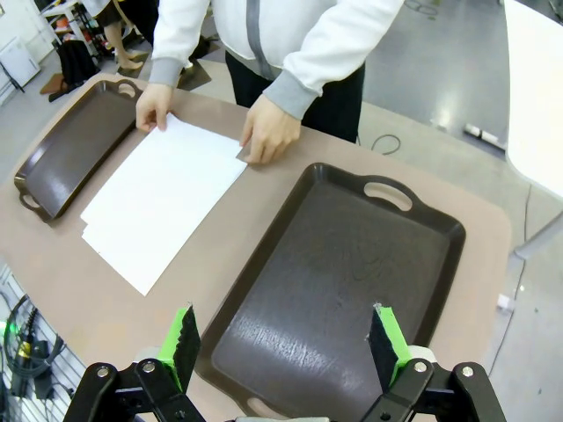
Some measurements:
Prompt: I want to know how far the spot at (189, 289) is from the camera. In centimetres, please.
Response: 48.4

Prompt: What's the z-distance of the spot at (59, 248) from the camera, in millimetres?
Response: 546

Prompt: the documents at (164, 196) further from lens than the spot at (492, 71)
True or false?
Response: false

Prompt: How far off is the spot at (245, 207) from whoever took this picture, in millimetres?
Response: 542

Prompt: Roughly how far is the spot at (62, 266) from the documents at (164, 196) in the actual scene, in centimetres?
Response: 26.5

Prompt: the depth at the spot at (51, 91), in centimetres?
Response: 226.8

